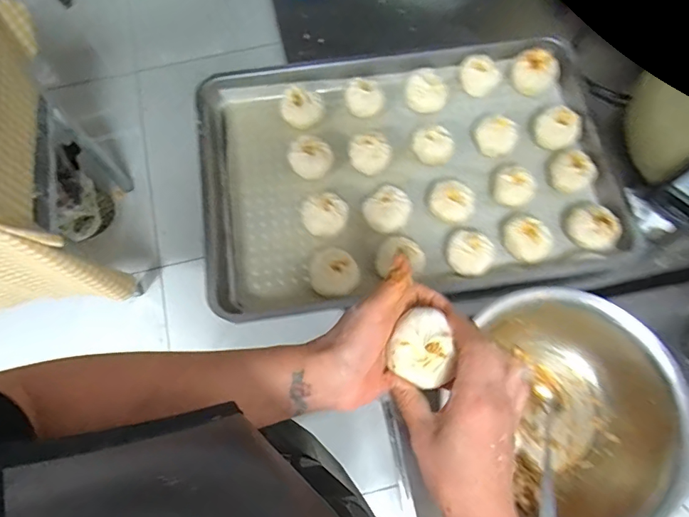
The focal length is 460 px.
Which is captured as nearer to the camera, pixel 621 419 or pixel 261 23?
pixel 621 419

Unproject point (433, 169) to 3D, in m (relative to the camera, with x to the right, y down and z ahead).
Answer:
(0.135, -0.135, 0.691)

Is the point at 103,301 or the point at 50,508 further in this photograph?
the point at 103,301

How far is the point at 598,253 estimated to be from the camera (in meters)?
0.622

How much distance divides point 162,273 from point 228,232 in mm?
918

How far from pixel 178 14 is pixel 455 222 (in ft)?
5.401

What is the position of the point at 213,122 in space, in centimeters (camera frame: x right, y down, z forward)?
(-19.9, -20.7, 69.7)

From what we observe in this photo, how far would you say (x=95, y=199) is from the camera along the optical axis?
137.4 cm

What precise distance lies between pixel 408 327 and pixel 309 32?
60.2cm

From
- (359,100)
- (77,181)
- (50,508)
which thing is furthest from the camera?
(77,181)

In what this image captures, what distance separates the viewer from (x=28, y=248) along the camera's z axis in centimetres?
89.4

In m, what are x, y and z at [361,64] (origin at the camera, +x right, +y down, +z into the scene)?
(0.027, -0.302, 0.710)

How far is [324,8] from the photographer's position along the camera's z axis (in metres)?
0.789

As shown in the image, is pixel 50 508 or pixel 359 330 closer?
pixel 50 508

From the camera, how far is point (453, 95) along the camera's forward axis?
0.741 metres

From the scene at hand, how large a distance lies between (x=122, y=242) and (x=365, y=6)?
4.163 ft

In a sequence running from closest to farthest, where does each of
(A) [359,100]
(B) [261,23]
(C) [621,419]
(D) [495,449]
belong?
(D) [495,449] < (C) [621,419] < (A) [359,100] < (B) [261,23]

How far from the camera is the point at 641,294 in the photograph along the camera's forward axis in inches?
25.33

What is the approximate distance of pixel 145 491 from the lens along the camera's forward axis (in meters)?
0.213

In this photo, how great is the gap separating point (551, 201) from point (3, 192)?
0.993 meters

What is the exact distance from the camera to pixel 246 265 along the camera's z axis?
2.160 ft

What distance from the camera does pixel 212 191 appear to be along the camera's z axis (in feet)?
2.132

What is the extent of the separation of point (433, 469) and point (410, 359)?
8.2 cm
